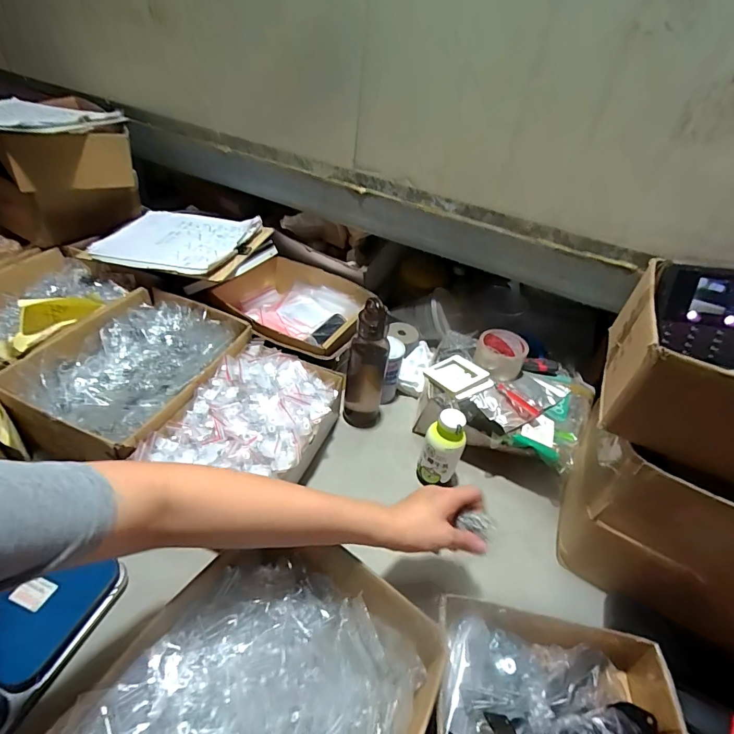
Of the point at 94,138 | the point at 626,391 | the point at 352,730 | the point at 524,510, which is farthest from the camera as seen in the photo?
the point at 94,138

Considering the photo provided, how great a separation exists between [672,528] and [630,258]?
1.247 feet

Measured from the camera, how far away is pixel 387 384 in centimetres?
79.3

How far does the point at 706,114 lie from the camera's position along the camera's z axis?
0.51 metres

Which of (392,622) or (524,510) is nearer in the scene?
(392,622)

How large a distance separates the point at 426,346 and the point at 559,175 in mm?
385

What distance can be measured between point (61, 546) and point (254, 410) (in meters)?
0.36

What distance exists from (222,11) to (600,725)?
2.765 ft

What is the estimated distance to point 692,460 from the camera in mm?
456

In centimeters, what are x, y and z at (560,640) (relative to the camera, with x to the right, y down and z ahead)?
(22.5, 31.8, 48.4)

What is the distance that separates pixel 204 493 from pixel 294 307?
574 millimetres

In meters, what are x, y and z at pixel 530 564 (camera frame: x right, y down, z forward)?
(0.242, 0.291, 0.612)

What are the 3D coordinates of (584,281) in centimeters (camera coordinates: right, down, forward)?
(35.4, -13.9, 67.5)

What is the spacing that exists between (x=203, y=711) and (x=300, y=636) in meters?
0.10

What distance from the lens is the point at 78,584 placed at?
1.594 feet

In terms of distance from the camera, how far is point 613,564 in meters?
0.55

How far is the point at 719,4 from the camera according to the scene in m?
0.46

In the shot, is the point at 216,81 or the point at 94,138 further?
the point at 94,138

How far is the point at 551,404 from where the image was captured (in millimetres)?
725

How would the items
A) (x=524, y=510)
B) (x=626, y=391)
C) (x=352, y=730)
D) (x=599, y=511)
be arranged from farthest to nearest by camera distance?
1. (x=524, y=510)
2. (x=599, y=511)
3. (x=626, y=391)
4. (x=352, y=730)

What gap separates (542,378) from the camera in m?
0.78

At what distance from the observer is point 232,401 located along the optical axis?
0.64 meters
